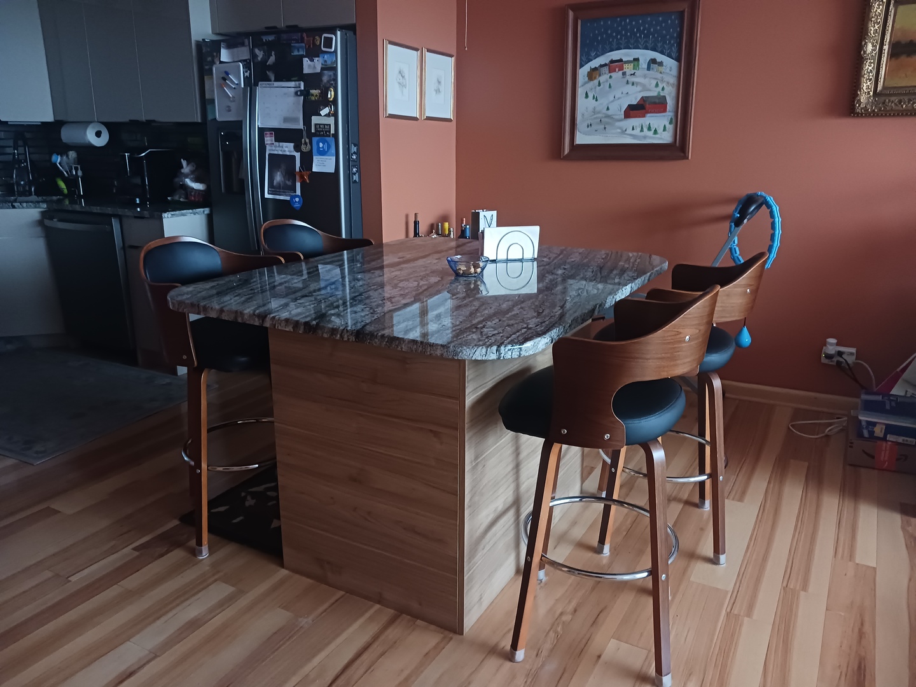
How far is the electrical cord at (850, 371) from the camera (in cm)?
338.1
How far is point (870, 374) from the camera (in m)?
3.319
